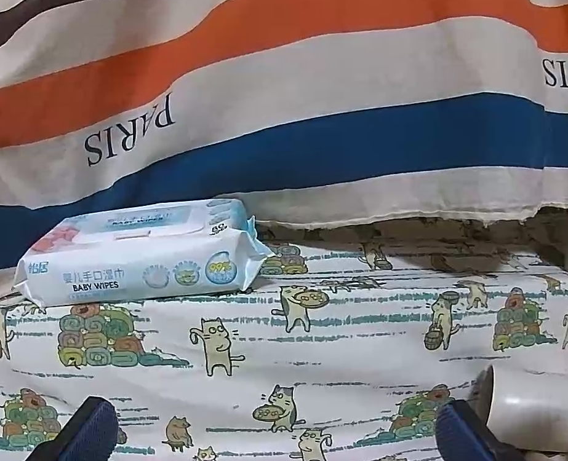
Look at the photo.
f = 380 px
**Quick check: how far is the spot at (286, 39) from the striped hanging cloth near (276, 66)? I need it in mm.**
Roughly 28 mm.

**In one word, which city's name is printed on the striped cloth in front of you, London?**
Paris

**Which object lies further away from the lens, the spot at (82, 437) or the spot at (271, 88)?**
The spot at (271, 88).

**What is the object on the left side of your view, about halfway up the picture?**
It is a white and blue pack of baby wipes.

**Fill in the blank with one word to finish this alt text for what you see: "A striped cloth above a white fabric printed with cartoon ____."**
Cats

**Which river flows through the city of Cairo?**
The Nile

**What's the distance from my viewpoint to the striped hanging cloth near (276, 66)? I need it in mm.**
Roughly 325 mm.

